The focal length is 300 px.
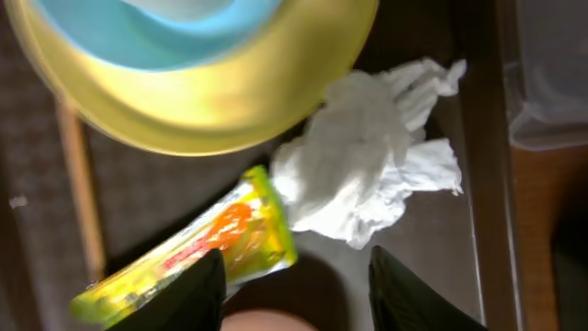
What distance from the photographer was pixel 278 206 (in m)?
0.159

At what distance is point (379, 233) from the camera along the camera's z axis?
169mm

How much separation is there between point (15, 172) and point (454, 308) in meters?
0.240

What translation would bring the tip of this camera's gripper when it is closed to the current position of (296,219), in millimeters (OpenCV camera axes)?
(3, -6, 60)

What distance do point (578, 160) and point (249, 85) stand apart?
178 millimetres

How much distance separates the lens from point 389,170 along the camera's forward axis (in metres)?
0.138

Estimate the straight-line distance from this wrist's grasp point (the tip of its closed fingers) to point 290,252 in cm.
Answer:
6.4

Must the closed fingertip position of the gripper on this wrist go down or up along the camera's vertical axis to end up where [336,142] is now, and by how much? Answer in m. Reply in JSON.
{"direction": "up", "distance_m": 0.045}

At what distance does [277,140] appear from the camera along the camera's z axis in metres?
0.168

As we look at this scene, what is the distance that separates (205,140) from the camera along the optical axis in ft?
0.529

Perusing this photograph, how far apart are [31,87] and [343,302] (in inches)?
8.86

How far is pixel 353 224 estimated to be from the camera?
0.150 m

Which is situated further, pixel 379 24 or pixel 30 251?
pixel 30 251

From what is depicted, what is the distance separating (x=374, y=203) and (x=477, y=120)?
2.79 inches

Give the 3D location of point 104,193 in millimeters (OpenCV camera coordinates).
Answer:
(-114, 18, 181)

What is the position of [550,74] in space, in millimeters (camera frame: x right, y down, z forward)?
(131, -45, 149)

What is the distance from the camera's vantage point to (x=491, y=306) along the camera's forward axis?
0.167 m

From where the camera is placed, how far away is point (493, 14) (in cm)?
14.6

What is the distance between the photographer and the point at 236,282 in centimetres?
16.7

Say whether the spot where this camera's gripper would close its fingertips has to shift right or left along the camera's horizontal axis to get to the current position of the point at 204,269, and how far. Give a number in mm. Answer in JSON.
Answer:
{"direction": "left", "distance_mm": 22}

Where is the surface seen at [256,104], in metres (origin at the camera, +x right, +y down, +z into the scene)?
(-0.019, -0.032, 0.161)

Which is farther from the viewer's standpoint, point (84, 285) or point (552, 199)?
point (84, 285)

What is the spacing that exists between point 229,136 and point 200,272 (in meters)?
0.095

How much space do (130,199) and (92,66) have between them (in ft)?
0.256
